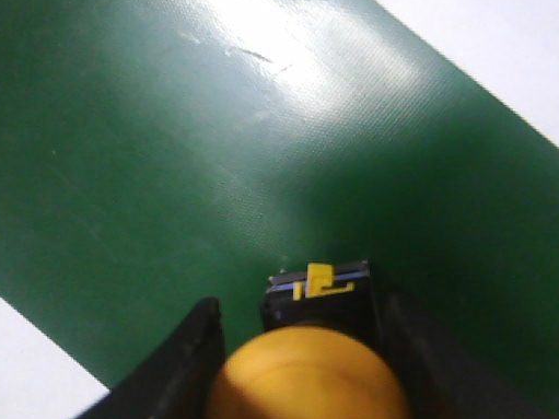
Looking at the spot at pixel (244, 269) and the spot at pixel (26, 396), the one further back is the spot at pixel (26, 396).
As the crow flies, the spot at pixel (26, 396) to the spot at pixel (36, 88) is 16 centimeters.
The spot at pixel (224, 4) lies at a distance from the spot at pixel (508, 204) of about 10 centimeters.
The spot at pixel (244, 269) and the spot at pixel (282, 113) are 5 centimeters apart.
In camera coordinates, the spot at pixel (224, 4) has a depth of 16 centimeters.
